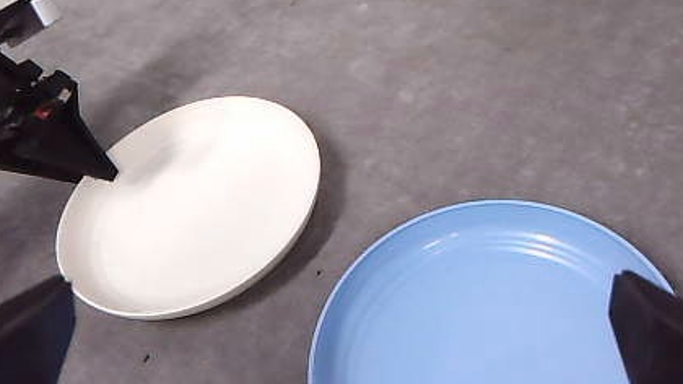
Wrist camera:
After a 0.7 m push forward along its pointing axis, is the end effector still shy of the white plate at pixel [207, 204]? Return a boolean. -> false
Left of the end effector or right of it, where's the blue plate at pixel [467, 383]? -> right
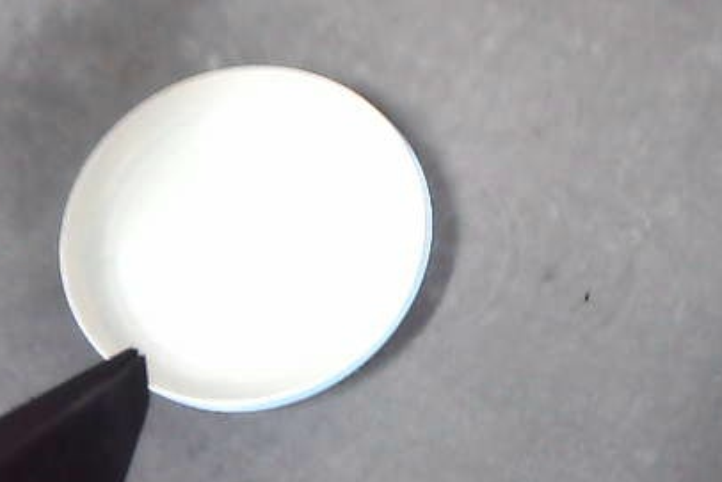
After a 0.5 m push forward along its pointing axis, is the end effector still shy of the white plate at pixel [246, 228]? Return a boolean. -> false
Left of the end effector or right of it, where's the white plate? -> left
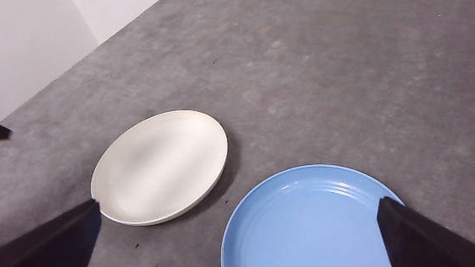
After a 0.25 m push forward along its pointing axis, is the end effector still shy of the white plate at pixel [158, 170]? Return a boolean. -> true
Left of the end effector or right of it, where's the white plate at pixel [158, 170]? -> left
